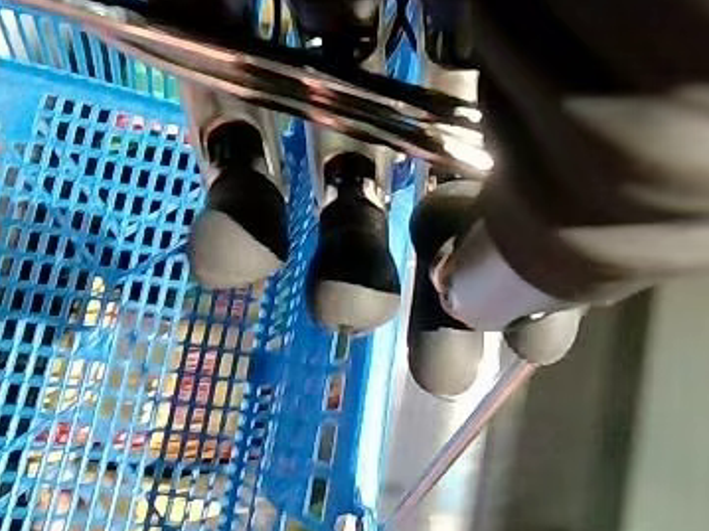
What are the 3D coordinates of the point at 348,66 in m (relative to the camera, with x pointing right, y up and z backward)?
(-0.001, 0.036, -0.117)

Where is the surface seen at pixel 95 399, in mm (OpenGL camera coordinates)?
(-171, -89, -400)

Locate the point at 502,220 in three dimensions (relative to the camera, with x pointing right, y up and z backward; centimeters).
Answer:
(1.9, 0.6, -8.1)

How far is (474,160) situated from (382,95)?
0.022m

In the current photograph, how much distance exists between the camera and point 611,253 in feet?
0.236

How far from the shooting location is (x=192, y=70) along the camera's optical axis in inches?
4.51

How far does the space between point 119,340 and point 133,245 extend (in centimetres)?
6.4

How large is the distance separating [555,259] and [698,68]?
2.9cm

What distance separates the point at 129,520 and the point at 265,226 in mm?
345

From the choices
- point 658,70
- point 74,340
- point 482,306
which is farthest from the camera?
point 74,340

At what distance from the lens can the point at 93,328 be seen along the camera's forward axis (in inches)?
16.13

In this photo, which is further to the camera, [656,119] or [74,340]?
[74,340]

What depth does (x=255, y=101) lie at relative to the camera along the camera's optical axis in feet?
0.396

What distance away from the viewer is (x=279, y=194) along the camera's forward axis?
129 millimetres

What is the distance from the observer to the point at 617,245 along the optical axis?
0.071 m

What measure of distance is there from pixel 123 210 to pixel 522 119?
0.393 m

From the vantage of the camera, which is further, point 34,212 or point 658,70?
point 34,212

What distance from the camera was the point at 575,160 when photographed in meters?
0.064

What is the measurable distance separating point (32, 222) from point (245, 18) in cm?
35.5

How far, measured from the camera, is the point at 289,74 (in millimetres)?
112

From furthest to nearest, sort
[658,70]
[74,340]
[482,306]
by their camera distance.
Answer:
1. [74,340]
2. [482,306]
3. [658,70]

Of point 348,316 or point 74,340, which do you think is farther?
point 74,340

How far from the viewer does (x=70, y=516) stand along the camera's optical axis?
1.250ft
